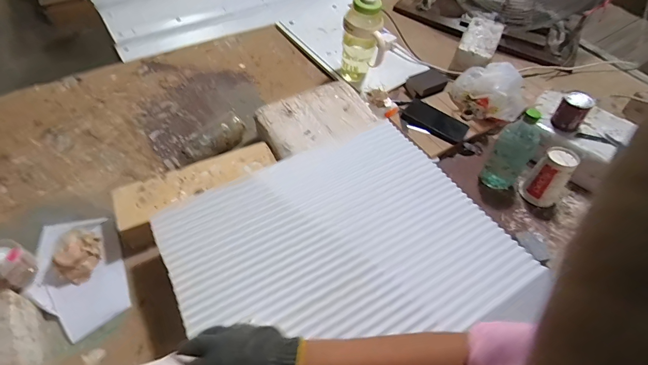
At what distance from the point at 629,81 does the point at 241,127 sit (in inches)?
47.99

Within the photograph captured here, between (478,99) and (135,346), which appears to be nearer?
(135,346)

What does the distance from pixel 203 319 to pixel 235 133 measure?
1.535 feet

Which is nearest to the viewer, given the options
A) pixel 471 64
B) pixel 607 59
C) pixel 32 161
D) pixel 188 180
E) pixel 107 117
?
pixel 188 180

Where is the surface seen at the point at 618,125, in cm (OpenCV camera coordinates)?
(71.3, -13.7, 87.3)

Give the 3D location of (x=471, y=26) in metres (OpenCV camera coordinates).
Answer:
(0.486, -0.516, 1.189)

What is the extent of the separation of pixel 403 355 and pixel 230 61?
948mm

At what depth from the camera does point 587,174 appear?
2.793 ft

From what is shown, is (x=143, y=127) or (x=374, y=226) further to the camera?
(x=143, y=127)

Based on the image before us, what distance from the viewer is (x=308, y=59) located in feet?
3.678

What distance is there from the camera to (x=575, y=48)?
49.63 inches

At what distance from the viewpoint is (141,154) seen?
878 millimetres

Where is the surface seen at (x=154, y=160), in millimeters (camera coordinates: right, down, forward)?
(-410, -54, 871)

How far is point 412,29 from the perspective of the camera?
1.302m

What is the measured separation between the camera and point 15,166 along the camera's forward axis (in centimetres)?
83.2

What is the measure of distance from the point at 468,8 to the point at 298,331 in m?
1.197

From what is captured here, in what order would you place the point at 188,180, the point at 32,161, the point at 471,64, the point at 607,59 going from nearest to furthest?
the point at 188,180, the point at 32,161, the point at 471,64, the point at 607,59

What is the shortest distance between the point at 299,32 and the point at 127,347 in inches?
38.73

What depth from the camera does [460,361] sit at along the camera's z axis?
0.425 meters

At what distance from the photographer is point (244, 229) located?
682mm

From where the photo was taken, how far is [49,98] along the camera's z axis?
0.943m

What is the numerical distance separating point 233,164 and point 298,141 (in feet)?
0.499

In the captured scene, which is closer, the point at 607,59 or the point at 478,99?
the point at 478,99
